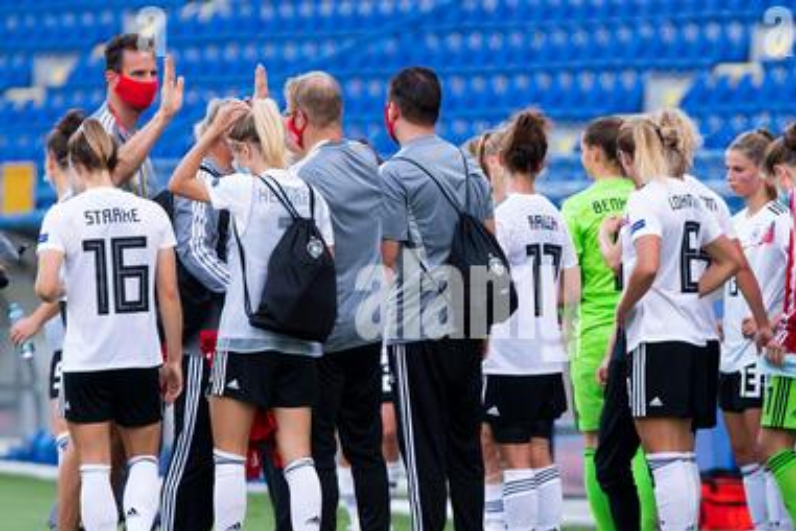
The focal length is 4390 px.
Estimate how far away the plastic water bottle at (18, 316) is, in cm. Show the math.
Edges: (12, 302), (30, 359)
Real span ≈ 25.8 cm
Apparent span = √((30 − 12)² + (359 − 302)²) = 60 px
Distance from the camera = focal length × real span ÷ apparent span = 4390 × 25.8 ÷ 60 = 1887.7 cm
